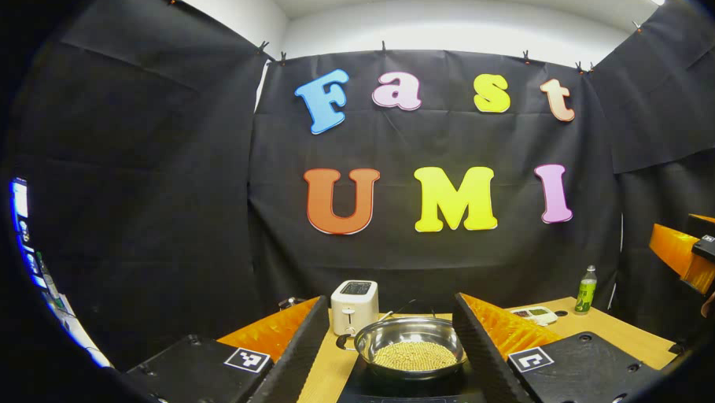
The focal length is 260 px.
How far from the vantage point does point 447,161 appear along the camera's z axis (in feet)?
3.172

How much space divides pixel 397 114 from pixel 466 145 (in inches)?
13.32

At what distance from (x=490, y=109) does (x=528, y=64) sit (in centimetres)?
45.5

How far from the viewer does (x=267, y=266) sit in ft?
3.291

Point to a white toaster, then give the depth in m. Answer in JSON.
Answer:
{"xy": [354, 305], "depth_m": 0.631}

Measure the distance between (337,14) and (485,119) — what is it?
182.1 centimetres

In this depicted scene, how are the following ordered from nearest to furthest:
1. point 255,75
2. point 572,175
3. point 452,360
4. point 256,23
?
point 452,360, point 572,175, point 255,75, point 256,23

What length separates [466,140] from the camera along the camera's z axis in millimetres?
957

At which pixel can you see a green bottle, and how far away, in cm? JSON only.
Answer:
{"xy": [585, 290], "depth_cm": 48.6}

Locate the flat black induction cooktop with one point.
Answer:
(410,399)

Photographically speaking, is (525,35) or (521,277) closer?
(521,277)

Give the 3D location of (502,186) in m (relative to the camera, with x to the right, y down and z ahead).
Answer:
(0.587, -0.067, 0.903)

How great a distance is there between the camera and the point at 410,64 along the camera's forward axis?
1.060 metres

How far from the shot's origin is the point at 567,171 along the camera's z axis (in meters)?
0.800

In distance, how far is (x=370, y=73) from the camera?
1.088 meters

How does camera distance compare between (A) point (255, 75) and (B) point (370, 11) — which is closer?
(A) point (255, 75)

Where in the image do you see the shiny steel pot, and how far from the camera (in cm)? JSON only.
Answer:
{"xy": [410, 345], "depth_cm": 48.6}

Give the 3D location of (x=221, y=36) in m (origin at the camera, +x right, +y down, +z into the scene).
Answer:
(-0.639, -0.782, 0.743)

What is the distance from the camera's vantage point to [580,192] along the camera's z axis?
2.525ft

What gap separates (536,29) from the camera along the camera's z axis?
116.2 centimetres

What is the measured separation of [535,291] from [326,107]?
1.308 m
